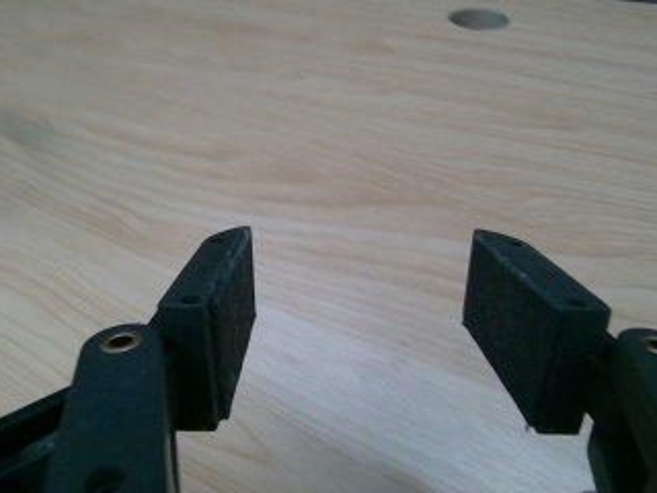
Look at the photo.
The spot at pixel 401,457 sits 0.14 m from the camera.
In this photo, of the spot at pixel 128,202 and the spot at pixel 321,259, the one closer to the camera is the spot at pixel 321,259.
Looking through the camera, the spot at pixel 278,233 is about 0.21 m away.
